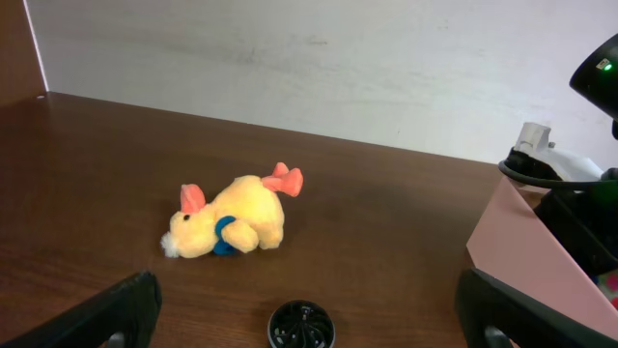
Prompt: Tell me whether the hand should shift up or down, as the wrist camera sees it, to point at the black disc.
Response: Down

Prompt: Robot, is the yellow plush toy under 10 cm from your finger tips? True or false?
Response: False

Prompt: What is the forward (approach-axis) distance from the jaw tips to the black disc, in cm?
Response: Approx. 9.1 cm

